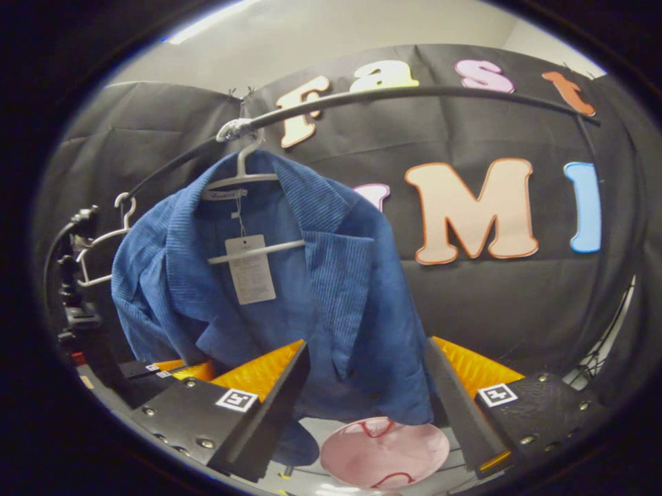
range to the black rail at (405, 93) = 0.169 m
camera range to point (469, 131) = 0.450 m
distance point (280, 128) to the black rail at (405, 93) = 0.765 m
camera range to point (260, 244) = 0.255 m
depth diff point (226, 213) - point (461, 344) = -0.288 m
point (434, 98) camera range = 0.474 m
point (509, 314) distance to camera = 0.451 m
